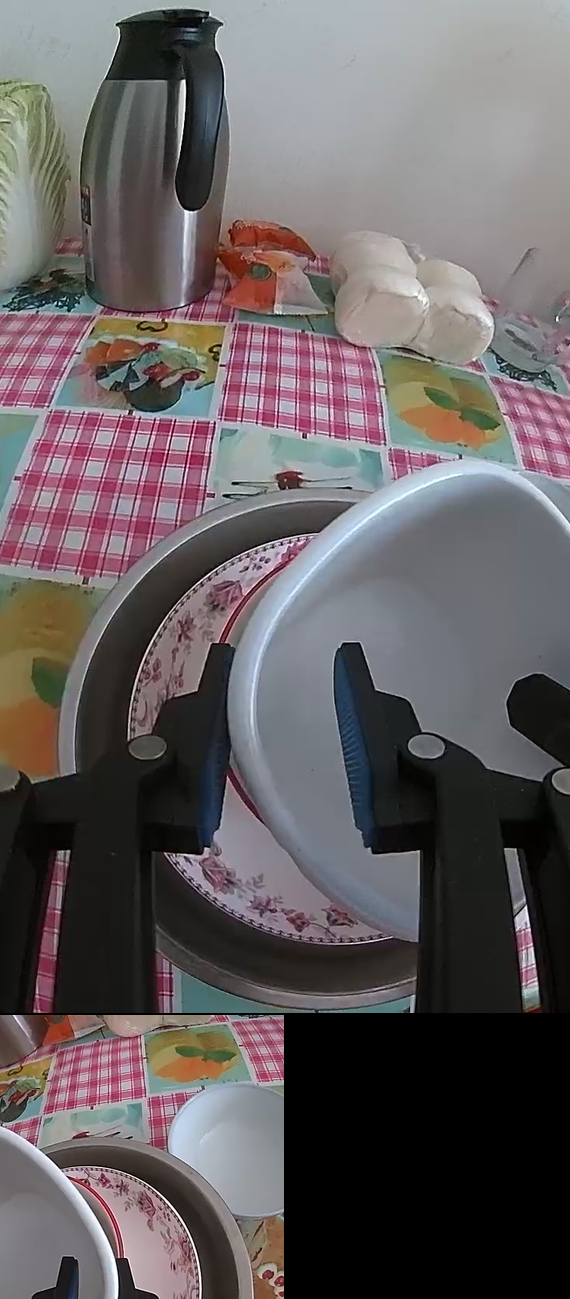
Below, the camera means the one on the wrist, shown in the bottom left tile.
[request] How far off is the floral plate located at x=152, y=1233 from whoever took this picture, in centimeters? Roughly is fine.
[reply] About 20 cm.
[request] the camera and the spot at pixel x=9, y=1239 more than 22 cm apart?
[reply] Nope.
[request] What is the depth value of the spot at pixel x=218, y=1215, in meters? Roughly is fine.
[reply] About 0.18 m.
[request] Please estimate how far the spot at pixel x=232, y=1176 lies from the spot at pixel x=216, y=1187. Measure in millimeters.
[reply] About 17 mm.
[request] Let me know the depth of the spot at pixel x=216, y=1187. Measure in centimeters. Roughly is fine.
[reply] About 23 cm.
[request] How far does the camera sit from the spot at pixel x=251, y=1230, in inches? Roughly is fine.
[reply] About 9 in.
